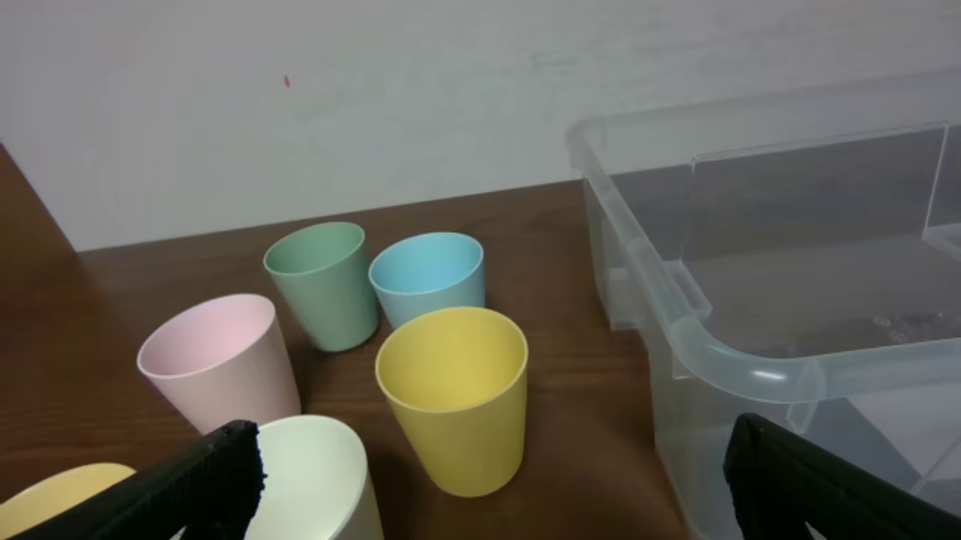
The distance from the camera to the yellow cup @ 452,359 is 285 mm.
The container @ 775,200 is located 395 mm from the end effector's fingertips.
For the fingers to line up with the yellow cup @ 452,359, the hand should shift 18 mm to the left.
